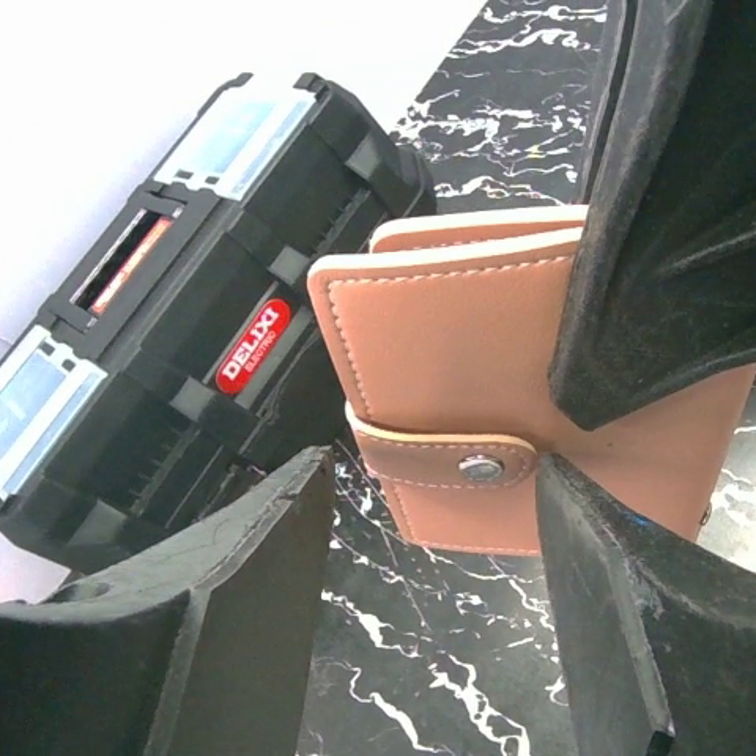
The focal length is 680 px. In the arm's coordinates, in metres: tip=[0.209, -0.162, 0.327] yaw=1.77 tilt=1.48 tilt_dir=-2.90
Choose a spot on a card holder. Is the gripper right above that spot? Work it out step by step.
Card holder: at (437, 307)
Going straight down, the gripper lands at: (430, 465)
Gap right in the image ≈ 0.020 m
Gap up in the image ≈ 0.008 m
Image right, in the arm's axes = (cos(yaw), sin(yaw)) = (cos(1.77), sin(1.77)) = (-0.198, 0.980)
Image up, in the arm's axes = (-sin(yaw), cos(yaw)) = (-0.980, -0.198)
Move = gap right × image right + gap up × image up = 0.020 × (-0.198, 0.980) + 0.008 × (-0.980, -0.198) = (-0.012, 0.018) m
Goal = tip + move = (0.209, -0.162) + (-0.012, 0.018) = (0.197, -0.144) m
Length of the move = √((-0.012)² + 0.018²) = 0.022 m
Lined up (within 0.02 m)? 0.022 ≥ 0.02, so no
